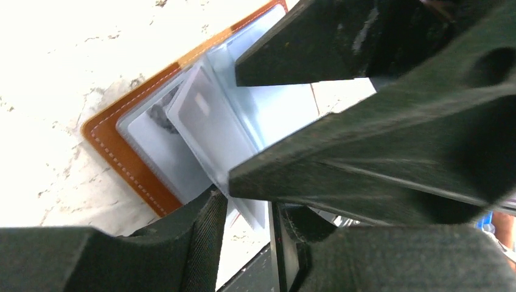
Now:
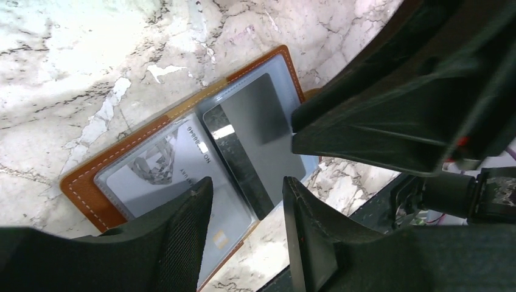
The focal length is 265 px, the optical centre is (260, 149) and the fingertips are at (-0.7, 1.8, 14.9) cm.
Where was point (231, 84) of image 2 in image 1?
[236, 33]
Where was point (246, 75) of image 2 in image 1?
[249, 24]
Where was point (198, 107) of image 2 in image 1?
[206, 55]
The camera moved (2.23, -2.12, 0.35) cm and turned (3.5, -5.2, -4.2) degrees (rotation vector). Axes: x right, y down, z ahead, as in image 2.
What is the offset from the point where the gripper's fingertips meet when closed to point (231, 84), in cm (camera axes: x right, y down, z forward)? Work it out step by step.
In image 1: (236, 33)
Lens distortion: small
With the camera's turn undone = (236, 33) rotated by (-3.5, 5.2, 4.2) degrees = (268, 52)
Disparity in x = 268 − 231 = 37 px
Pixels from centre = 268 − 260 = 8 px
Depth = (focal length × move right − pixels from centre × move ahead) ÷ disparity = (265 × 2.23 − 8 × 0.35) ÷ 37 = (590.95 − 2.8) ÷ 37 = 588.15 ÷ 37 = 15.9 cm
Right of the camera = (x − centre x) × depth ÷ focal length = (231 − 260) × 15.9 ÷ 265 = -1.7 cm
Down from the camera = (y − centre y) × depth ÷ focal length = (84 − 149) × 15.9 ÷ 265 = -3.9 cm
Offset = (right, down, depth) − fingertips = (-1.7, -3.9, 15.9) − (-0.7, 1.8, 14.9) = (-1.0, -5.7, 1.0) cm
Between the fingers? no
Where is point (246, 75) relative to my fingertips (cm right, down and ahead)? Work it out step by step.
In image 1: (249, 24)
Lens distortion: small
With the camera's turn undone = (249, 24) rotated by (-3.5, 5.2, 4.2) degrees = (281, 43)
Disparity in x = 281 − 246 = 35 px
Pixels from centre = 281 − 260 = 21 px
Depth = (focal length × move right − pixels from centre × move ahead) ÷ disparity = (265 × 2.23 − 21 × 0.35) ÷ 35 = (590.95 − 7.35) ÷ 35 = 583.6 ÷ 35 = 16.7 cm
Right of the camera = (x − centre x) × depth ÷ focal length = (246 − 260) × 16.7 ÷ 265 = -0.9 cm
Down from the camera = (y − centre y) × depth ÷ focal length = (75 − 149) × 16.7 ÷ 265 = -4.7 cm
Offset = (right, down, depth) − fingertips = (-0.9, -4.7, 16.7) − (-0.7, 1.8, 14.9) = (-0.2, -6.5, 1.8) cm
Between the fingers? no
